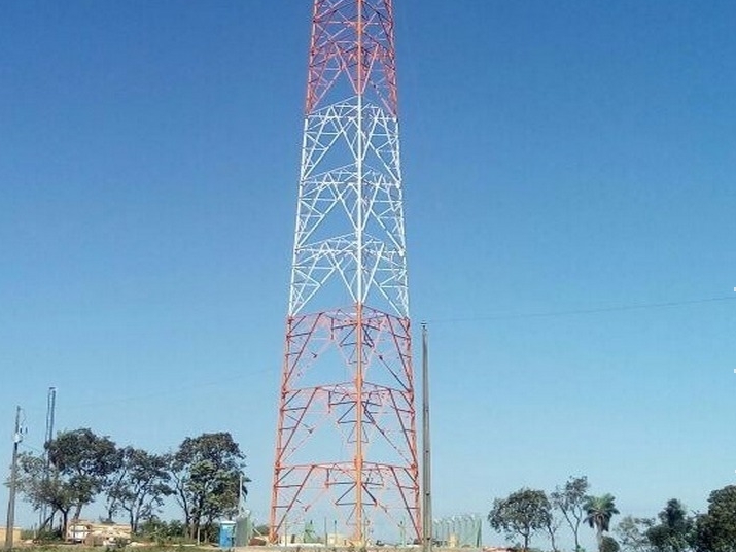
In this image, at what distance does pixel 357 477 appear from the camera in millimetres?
42155

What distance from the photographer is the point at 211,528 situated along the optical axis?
2862 inches

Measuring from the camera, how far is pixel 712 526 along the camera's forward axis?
74.7m

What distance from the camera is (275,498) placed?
44.0 m

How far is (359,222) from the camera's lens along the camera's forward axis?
143ft

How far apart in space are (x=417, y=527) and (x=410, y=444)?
11.9 ft

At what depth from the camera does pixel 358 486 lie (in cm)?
4219

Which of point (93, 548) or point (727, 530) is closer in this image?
point (93, 548)

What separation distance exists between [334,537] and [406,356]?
841 centimetres

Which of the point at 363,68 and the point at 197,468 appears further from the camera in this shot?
the point at 197,468

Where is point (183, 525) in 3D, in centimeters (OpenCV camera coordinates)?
(-1343, 1818, 7249)

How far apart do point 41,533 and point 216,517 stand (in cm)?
1350

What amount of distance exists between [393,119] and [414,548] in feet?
63.2

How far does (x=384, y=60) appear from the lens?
4653 centimetres

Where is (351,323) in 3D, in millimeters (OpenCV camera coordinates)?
(-715, 2073, 43167)

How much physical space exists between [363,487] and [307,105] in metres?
17.8

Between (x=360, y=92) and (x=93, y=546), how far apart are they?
24857mm

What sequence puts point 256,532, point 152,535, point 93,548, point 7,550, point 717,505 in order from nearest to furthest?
1. point 7,550
2. point 93,548
3. point 256,532
4. point 152,535
5. point 717,505

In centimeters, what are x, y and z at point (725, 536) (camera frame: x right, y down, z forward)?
(2595, 1888, 7274)

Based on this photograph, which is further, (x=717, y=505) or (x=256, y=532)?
(x=717, y=505)

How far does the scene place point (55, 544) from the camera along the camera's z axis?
5208cm

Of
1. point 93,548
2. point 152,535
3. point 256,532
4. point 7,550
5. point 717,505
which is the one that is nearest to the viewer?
point 7,550

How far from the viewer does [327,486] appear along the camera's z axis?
141 feet
